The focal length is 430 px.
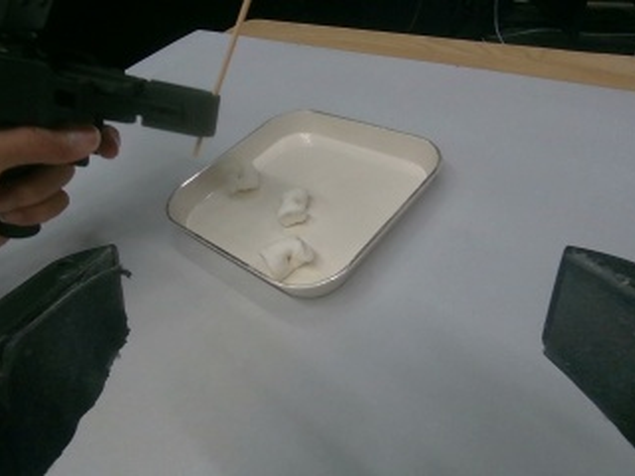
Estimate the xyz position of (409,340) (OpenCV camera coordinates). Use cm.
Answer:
(4.5, 5.0, 21.4)

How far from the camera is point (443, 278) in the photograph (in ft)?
0.777

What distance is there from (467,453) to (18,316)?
0.566ft

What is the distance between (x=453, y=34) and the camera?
5.164 ft

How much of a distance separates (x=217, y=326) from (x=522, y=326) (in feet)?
0.511

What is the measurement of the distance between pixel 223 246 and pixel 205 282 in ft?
0.092

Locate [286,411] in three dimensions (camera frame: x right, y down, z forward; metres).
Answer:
(-0.014, 0.080, 0.198)

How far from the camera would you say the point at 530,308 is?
8.51 inches

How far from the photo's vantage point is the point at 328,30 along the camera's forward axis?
57.3 centimetres

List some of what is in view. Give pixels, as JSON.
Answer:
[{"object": "tray", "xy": [409, 195]}, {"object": "skewer", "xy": [229, 52]}]

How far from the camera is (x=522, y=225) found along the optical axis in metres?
0.254

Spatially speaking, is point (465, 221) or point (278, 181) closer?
point (465, 221)

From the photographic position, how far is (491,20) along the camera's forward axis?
169.1cm

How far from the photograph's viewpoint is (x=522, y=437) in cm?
17.7

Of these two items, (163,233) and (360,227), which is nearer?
(360,227)

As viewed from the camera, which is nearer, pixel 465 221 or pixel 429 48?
pixel 465 221

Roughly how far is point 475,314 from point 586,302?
0.476 ft

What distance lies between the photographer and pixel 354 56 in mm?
456
